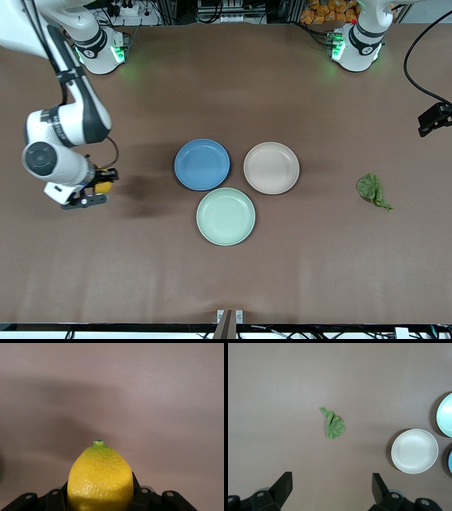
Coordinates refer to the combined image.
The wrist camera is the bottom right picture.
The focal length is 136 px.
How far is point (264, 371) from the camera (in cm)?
57.0
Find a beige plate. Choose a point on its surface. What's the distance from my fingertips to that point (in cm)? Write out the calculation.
Where the fingertips would meet: pixel (332, 479), depth ~ 16.4 cm
Beige plate: pixel (414, 451), depth ~ 59.1 cm
Ahead = object depth - fingertip depth = 59.1 - 16.4 = 42.7 cm
Right of the fingertips ~ 33.2 cm
Down from the fingertips ~ 3.6 cm
Straight-line distance = sqrt(ahead**2 + right**2 + down**2) = sqrt(42.7**2 + 33.2**2 + 3.6**2) = 54.2 cm
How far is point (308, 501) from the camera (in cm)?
64.7
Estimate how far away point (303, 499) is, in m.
0.646
